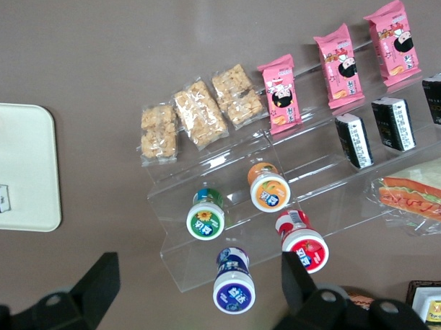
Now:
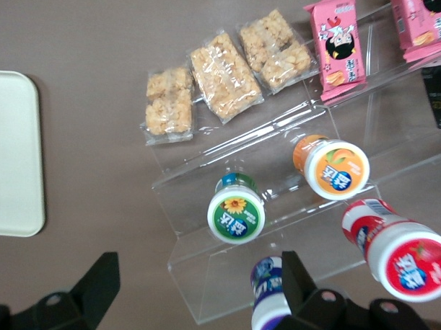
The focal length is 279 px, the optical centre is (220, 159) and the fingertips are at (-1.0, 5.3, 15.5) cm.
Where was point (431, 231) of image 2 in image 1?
[315, 234]
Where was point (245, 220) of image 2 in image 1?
[211, 225]
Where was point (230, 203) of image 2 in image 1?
[201, 214]
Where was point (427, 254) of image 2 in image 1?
[311, 248]
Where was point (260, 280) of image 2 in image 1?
[221, 263]
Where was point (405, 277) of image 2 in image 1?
[300, 260]
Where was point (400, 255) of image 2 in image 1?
[297, 248]
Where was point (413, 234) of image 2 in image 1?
[304, 237]
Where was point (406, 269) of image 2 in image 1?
[300, 256]
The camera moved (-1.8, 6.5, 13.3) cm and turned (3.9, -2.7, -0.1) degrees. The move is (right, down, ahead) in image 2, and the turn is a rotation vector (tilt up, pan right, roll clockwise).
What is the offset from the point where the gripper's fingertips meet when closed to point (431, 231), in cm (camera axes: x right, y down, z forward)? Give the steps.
Same point in image 1: (315, 234)
Lens distortion: small
Corrected for the turn = (315, 234) rotated by (-3.9, 2.7, 0.1) degrees = (332, 256)
Parallax in x = 332 - 431 = -99 px
Pixels from centre = 332 - 220 = 112 px
Depth = (focal length * move right - pixels from centre * move ahead) / parallax = (279 * (-1.8) - 112 * 13.3) / (-99) = (-502.2 - 1489.6) / (-99) = -1991.8 / (-99) = 20.1 cm
Right of the camera ≈ 15.4 cm
Down from the camera ≈ 5.3 cm
Offset = (right, down, depth) - fingertips = (15.4, 5.3, 20.1) - (-1.0, 5.3, 15.5) = (16.4, 0.0, 4.6) cm
Between the fingers? no
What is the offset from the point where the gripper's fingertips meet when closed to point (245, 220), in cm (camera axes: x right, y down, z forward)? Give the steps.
Same point in image 1: (211, 225)
Lens distortion: small
Corrected for the turn = (211, 225) rotated by (-3.9, 2.7, 0.1) degrees = (224, 245)
Parallax in y = 245 - 220 = 25 px
Pixels from centre = 245 - 159 = 86 px
Depth = (focal length * move down - pixels from centre * move ahead) / parallax = (279 * 6.5 - 86 * 13.3) / 25 = (1813.5 - 1143.8) / 25 = 669.7 / 25 = 26.8 cm
Right of the camera = (x - centre x) * depth / focal length = (245 - 220) * 26.8 / 279 = 2.4 cm
Down from the camera = (y - centre y) * depth / focal length = (220 - 159) * 26.8 / 279 = 5.9 cm
Offset = (right, down, depth) - fingertips = (2.4, 5.9, 26.8) - (-1.0, 5.3, 15.5) = (3.4, 0.6, 11.3) cm
Between the fingers? no
